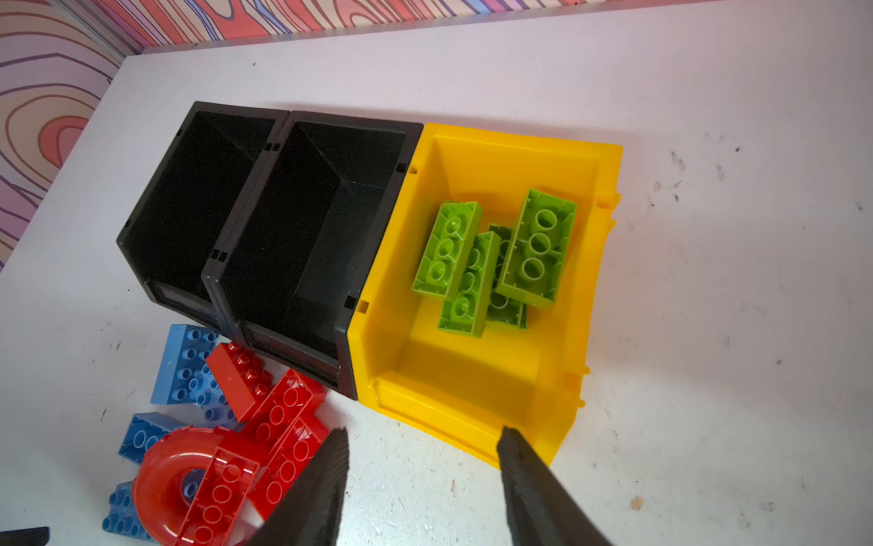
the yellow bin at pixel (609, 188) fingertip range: 15.5 centimetres
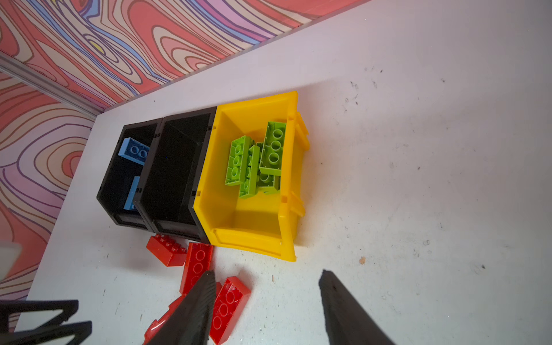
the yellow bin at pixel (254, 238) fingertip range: 14.3 centimetres
